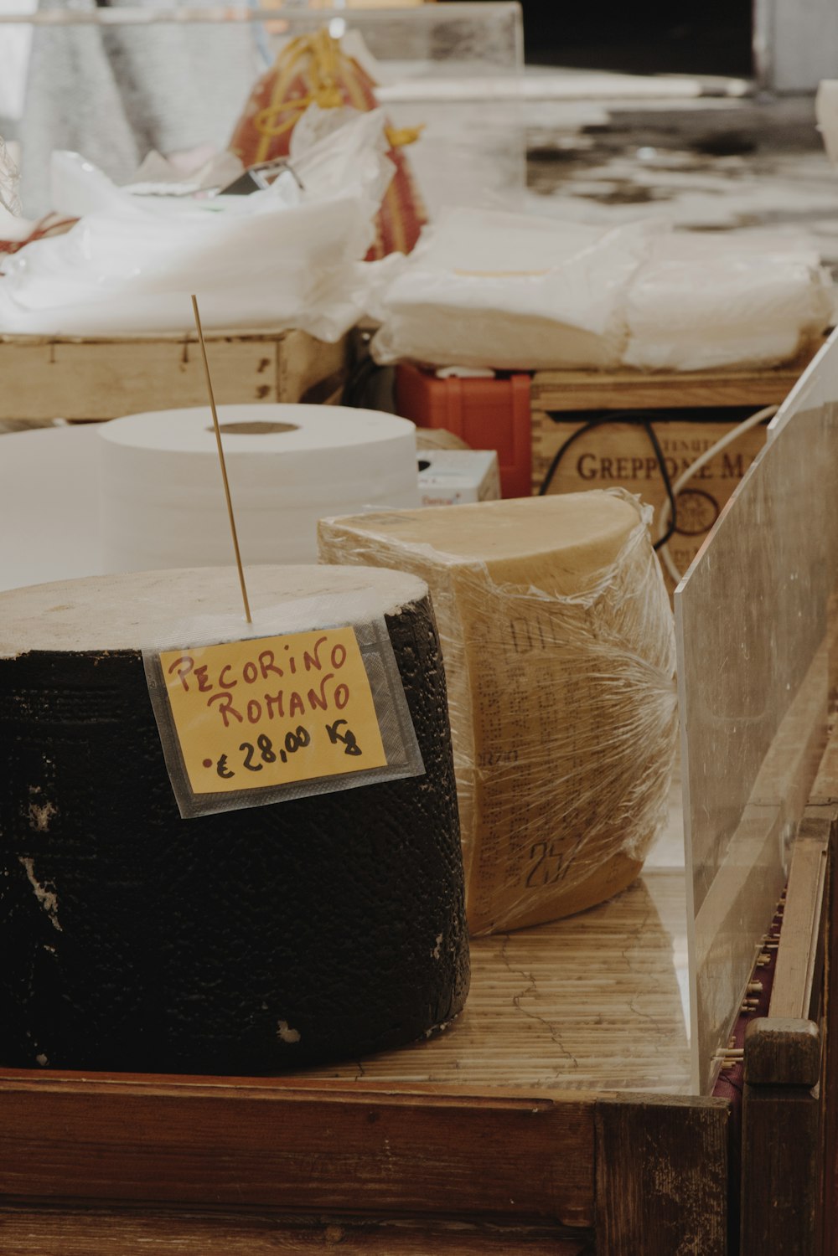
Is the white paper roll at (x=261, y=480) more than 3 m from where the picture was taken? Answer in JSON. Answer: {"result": false}
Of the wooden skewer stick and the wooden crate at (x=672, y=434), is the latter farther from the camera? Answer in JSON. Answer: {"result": true}
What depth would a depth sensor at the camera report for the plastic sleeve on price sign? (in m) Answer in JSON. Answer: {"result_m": 1.36}
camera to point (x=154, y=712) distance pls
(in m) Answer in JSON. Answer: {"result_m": 1.33}
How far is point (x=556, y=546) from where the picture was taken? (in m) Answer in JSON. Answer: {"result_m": 1.57}
